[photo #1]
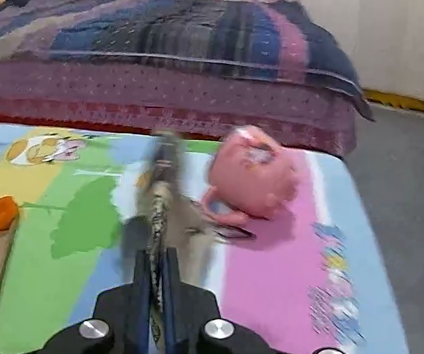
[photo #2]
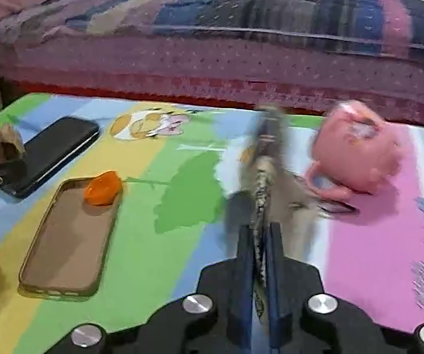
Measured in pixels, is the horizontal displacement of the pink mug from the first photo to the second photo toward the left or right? right
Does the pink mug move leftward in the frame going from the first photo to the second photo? no
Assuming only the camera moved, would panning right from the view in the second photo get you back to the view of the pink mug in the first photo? yes
